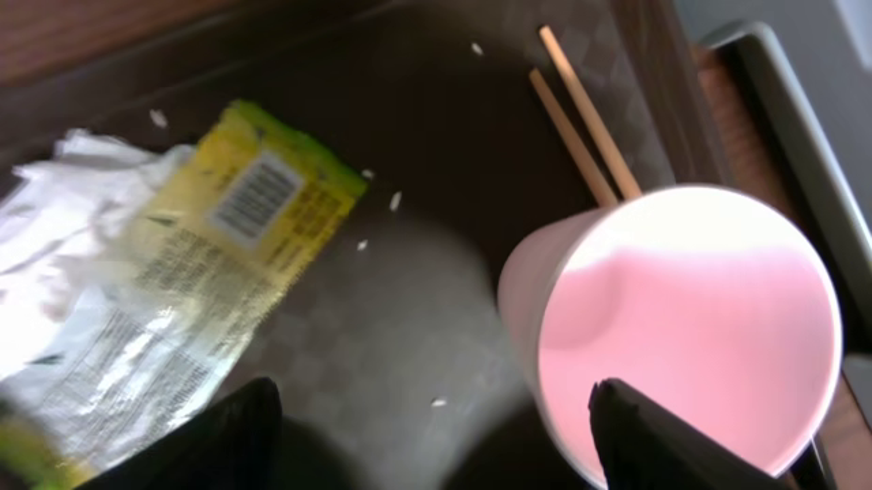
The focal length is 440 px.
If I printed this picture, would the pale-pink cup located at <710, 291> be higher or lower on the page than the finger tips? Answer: The pale-pink cup located at <710, 291> is higher in the picture.
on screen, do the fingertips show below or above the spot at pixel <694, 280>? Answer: In the picture, the fingertips are below the spot at pixel <694, 280>.
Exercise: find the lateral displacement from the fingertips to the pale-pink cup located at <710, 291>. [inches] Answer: Estimate: 3.2 inches right.
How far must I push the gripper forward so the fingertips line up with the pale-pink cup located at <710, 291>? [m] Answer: 0.040 metres ahead.
